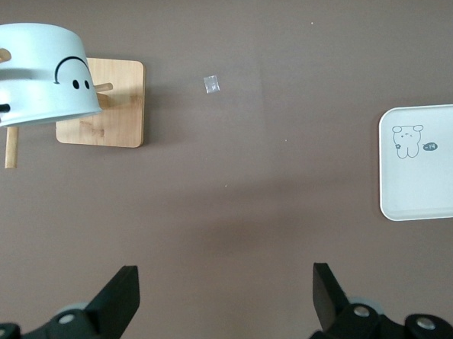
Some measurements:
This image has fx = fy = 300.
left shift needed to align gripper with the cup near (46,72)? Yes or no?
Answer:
yes
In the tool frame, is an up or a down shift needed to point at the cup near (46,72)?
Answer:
up
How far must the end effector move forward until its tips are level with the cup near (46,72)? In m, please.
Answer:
0.123 m
